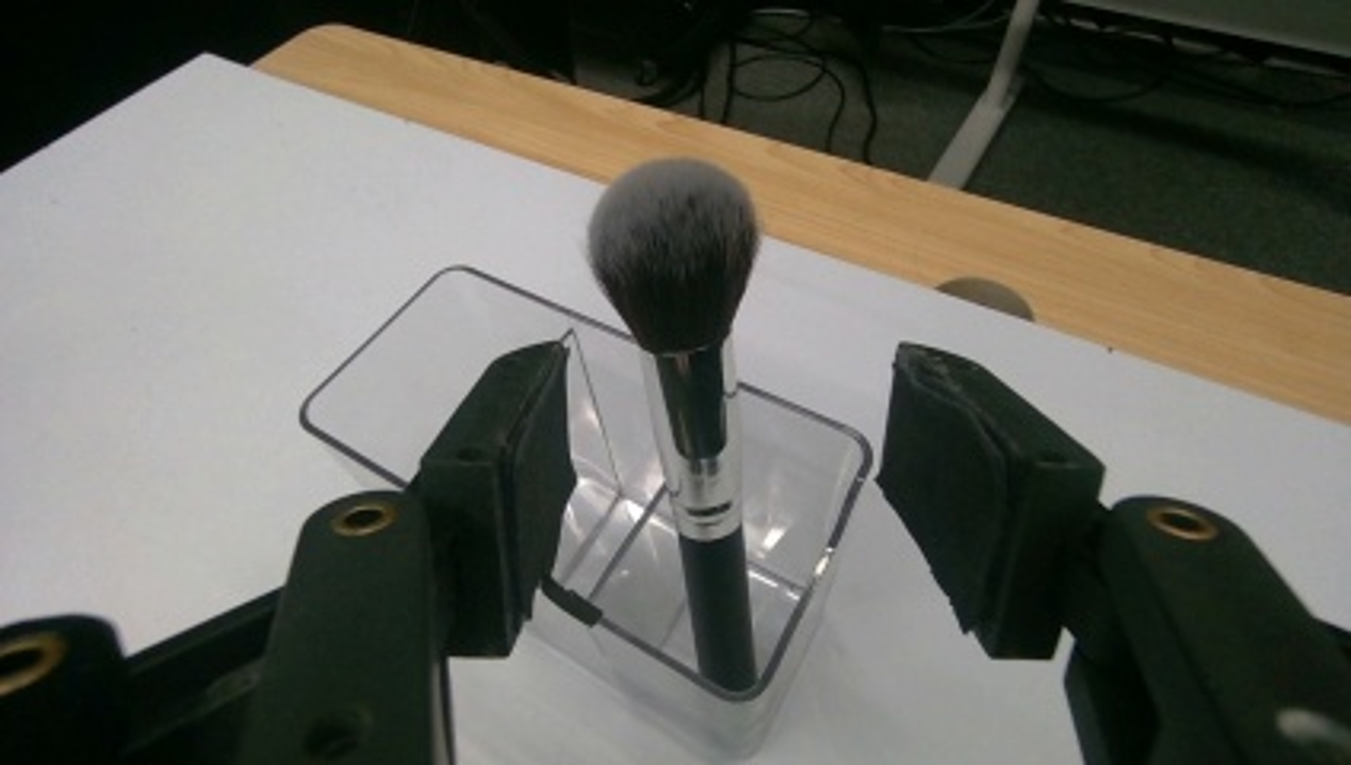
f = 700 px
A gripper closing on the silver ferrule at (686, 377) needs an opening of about 1.8 cm.
